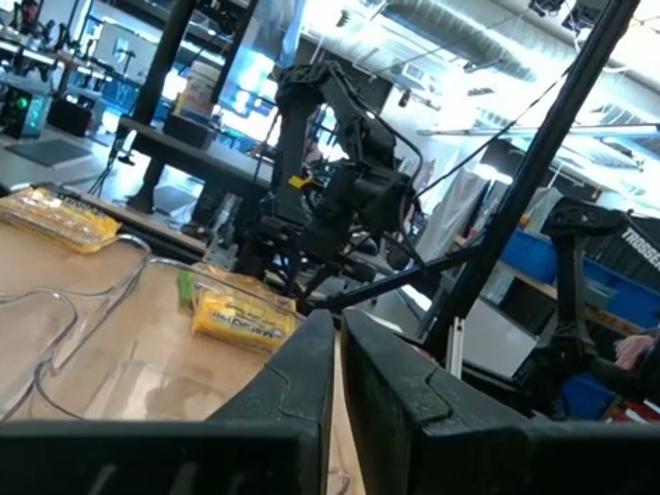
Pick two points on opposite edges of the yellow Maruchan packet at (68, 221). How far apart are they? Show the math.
Actual size ≈ 15.4 cm
Edge pixels: (7, 197), (113, 240)
Size in pixels = √((113 − 7)² + (240 − 197)²) = 114 px
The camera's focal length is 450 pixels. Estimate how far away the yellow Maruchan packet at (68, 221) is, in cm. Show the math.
Depth = focal length × actual size / size in pixels = 450 × 15.4 / 114 = 60.8 cm
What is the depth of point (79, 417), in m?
0.333
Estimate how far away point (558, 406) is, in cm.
87.4
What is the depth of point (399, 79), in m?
4.889
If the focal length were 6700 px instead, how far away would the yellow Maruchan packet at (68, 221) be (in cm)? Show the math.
Depth = focal length × actual size / size in pixels = 6700 × 15.4 / 114 = 905.1 cm
